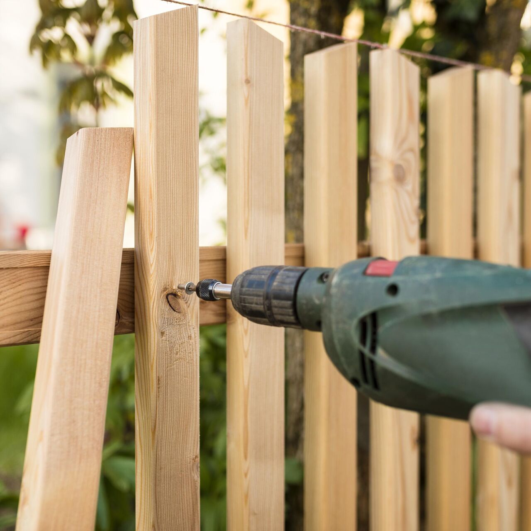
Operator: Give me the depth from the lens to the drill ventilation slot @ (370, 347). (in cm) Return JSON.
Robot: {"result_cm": 50.5}
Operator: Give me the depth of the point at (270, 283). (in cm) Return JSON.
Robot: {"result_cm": 55.8}
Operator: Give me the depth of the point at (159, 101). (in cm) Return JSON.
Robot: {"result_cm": 61.0}
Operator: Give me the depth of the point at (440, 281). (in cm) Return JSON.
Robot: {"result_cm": 48.3}
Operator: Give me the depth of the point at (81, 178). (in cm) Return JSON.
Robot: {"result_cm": 56.5}
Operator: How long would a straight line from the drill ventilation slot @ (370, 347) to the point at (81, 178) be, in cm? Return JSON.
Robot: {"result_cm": 23.7}
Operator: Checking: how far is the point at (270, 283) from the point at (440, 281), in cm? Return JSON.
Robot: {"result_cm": 12.8}
